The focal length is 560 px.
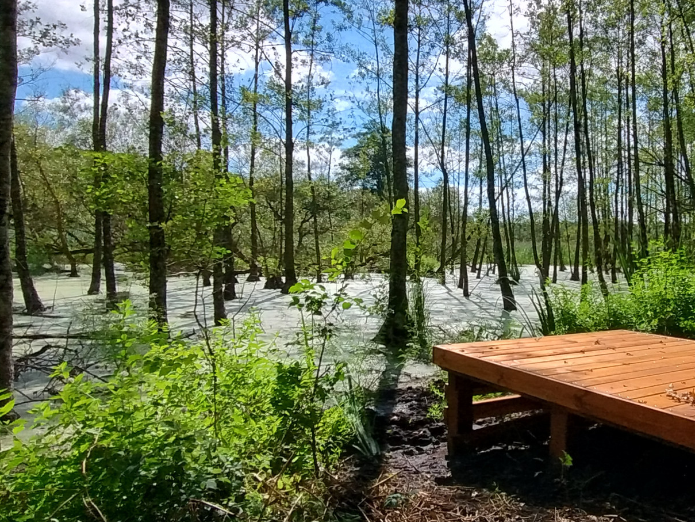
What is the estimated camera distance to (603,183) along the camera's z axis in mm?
15597

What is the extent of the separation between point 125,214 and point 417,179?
12964mm

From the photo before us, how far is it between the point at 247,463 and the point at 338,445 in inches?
27.1

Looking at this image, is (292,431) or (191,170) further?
(191,170)

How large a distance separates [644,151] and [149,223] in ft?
35.5

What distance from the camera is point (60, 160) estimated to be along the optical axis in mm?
17144

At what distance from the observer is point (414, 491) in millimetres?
2440

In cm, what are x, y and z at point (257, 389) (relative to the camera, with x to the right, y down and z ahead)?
(-36, 55, 255)

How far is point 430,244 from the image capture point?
20243 millimetres

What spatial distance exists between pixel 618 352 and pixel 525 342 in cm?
54

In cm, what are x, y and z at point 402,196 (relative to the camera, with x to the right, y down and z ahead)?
(65, -73, 634)

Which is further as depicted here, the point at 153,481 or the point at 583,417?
the point at 583,417

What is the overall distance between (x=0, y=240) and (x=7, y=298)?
34 centimetres

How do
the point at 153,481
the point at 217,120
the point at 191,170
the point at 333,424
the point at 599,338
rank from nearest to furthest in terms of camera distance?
the point at 153,481 → the point at 333,424 → the point at 599,338 → the point at 191,170 → the point at 217,120

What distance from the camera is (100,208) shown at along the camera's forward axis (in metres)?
5.57

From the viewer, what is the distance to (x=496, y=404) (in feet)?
10.1

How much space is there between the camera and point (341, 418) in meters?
2.89

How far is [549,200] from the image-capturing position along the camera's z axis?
18545 millimetres

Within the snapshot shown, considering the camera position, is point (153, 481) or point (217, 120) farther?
point (217, 120)

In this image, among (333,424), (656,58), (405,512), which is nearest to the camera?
(405,512)

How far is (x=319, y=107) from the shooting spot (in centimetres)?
1629

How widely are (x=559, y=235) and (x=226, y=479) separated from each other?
17706mm

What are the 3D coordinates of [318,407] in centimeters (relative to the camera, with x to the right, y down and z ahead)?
(-11, 65, 258)
